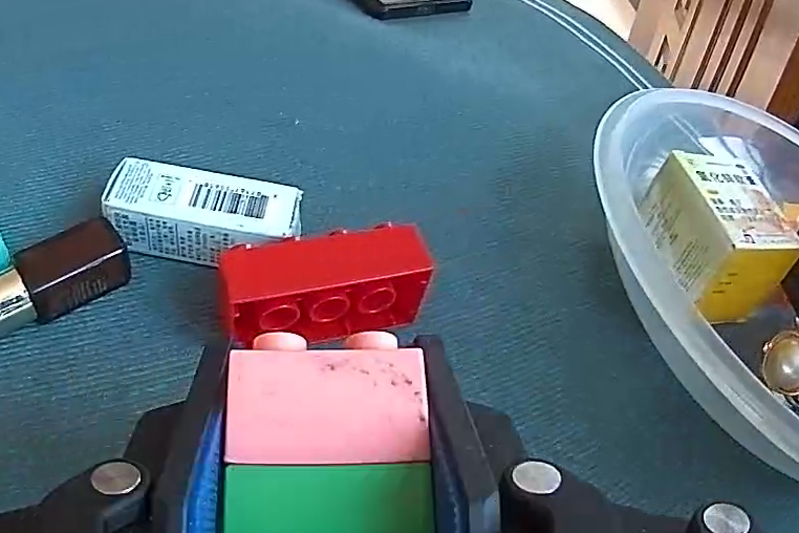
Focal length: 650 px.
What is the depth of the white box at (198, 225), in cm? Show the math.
True size ≈ 3.1 cm
Edge pixels: (192, 262), (209, 172)
Size in pixels = √((209 - 192)² + (262 - 172)²) = 92 px
Depth = focal length × true size / size in pixels = 650 × 3.1 / 92 = 21.9 cm
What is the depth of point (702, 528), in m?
0.062
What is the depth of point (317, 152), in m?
0.269
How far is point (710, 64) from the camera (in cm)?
81.7
